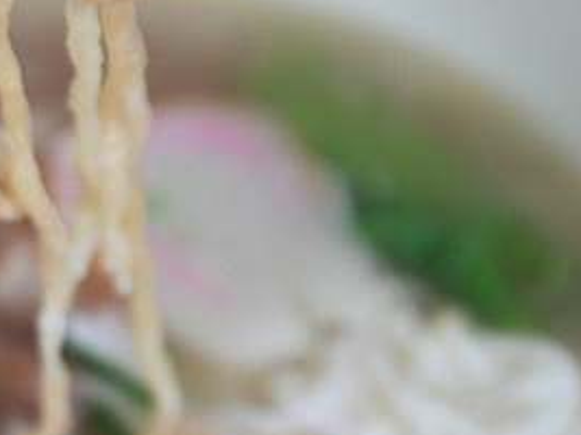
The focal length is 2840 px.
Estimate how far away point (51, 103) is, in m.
0.544
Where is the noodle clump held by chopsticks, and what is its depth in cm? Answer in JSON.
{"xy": [3, 175], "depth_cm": 42.3}
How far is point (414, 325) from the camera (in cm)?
49.3
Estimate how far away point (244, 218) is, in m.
0.518
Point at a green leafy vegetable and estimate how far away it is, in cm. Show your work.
Position in the image: (418, 192)
Endpoints: (266, 61), (545, 305)
Size in pixels = √((545 − 266)² + (305 − 61)²) = 371 px
Real size ≈ 6.7 cm
Depth = focal length × real size / size in pixels = 2840 × 6.7 / 371 = 51.3 cm
